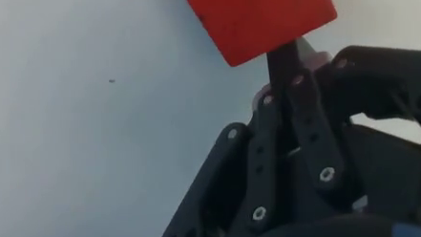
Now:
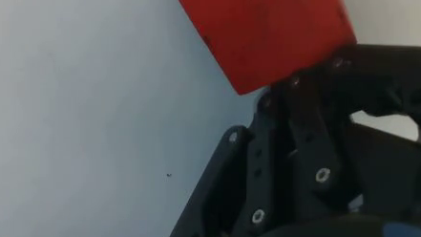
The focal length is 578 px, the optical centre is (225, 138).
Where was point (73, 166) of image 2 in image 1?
[12, 69]
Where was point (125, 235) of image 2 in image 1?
[68, 151]
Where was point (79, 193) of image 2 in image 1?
[18, 101]
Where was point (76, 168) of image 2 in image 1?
[15, 71]
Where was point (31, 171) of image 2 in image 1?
out of view
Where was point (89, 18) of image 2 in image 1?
out of view
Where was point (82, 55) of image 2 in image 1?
out of view
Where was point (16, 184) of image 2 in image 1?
out of view
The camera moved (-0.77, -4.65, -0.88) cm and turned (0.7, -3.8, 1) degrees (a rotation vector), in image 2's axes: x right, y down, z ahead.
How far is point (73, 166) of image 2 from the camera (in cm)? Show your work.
Match in image 1: (12, 69)
Lens distortion: small
Without the rotation = (12, 69) rotated by (-0.7, 3.8, -1) degrees = (54, 81)
Shift in y = 81 - 166 = -85 px
Pixels from centre = 81 - 138 = -57 px
Depth = (focal length · move down - pixels from centre · move ahead) / shift = (578 · (-4.65) - (-57) · (-0.88)) / (-85) = (-2687.7 - 50.16) / (-85) = -2737.86 / (-85) = 32.2 cm
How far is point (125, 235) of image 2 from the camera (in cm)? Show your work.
Match in image 1: (68, 151)
Lens distortion: small
Without the rotation = (68, 151) rotated by (-0.7, 3.8, -1) degrees = (109, 160)
Shift in y = 160 - 235 = -75 px
Pixels from centre = 160 - 138 = 22 px
Depth = (focal length · move down - pixels from centre · move ahead) / shift = (578 · (-4.65) - 22 · (-0.88)) / (-75) = (-2687.7 - (-19.36)) / (-75) = -2668.34 / (-75) = 35.6 cm
